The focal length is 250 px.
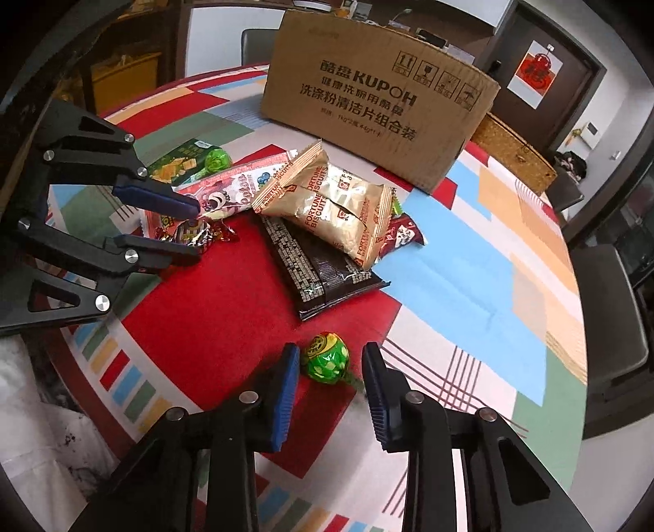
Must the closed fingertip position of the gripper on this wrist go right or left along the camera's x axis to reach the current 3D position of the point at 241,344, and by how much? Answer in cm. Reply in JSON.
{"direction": "left", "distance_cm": 5.0}

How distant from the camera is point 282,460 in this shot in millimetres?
101

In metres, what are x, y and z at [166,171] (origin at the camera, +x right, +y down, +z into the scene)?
(-0.140, -0.095, 0.168)

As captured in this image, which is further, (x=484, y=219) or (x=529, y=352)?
(x=484, y=219)

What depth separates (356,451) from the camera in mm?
112

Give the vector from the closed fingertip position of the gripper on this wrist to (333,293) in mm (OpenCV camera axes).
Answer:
(1, -30, 15)

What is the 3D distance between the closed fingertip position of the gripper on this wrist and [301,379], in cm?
2.2

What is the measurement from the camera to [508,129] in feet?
1.349

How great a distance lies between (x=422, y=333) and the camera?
0.533ft

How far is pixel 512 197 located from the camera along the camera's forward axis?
0.369 meters

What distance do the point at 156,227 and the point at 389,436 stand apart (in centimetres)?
17.8

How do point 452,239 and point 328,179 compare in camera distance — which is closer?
point 328,179

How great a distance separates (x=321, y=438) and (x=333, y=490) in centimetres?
3.1

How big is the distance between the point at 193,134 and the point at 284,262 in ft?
0.709

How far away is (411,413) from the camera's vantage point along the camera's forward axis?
0.231 ft

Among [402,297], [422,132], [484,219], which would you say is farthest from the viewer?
[484,219]

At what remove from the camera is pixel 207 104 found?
10.62 inches

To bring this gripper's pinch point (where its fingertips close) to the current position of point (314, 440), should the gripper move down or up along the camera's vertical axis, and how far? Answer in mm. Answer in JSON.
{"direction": "down", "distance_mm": 45}

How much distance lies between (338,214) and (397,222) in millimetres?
65

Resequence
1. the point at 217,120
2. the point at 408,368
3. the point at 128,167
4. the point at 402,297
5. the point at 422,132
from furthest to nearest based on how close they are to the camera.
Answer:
the point at 217,120 → the point at 422,132 → the point at 402,297 → the point at 408,368 → the point at 128,167

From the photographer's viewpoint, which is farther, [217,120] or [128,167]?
[217,120]

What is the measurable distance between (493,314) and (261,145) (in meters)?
0.283

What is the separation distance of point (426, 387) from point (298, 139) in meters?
0.273

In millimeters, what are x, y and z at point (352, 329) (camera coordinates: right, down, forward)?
(14, 29, 151)

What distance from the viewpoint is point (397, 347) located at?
152 mm

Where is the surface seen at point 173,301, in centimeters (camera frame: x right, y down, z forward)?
(-9.3, 1.2, 12.8)

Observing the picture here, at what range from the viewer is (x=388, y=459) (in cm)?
11.3
